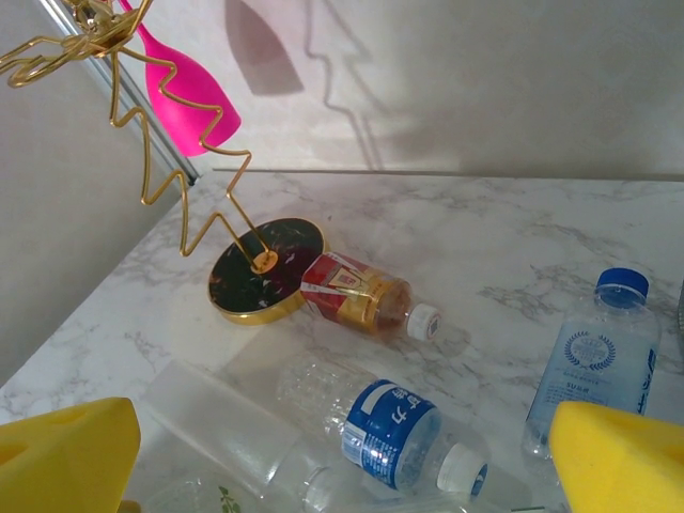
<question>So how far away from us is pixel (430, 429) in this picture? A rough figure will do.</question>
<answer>28 centimeters</answer>
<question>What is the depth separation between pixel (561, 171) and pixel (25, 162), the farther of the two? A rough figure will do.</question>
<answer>14 centimeters</answer>
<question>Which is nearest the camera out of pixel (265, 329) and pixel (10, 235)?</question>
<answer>Pixel (265, 329)</answer>
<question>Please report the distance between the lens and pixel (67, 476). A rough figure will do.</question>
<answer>7 centimeters</answer>
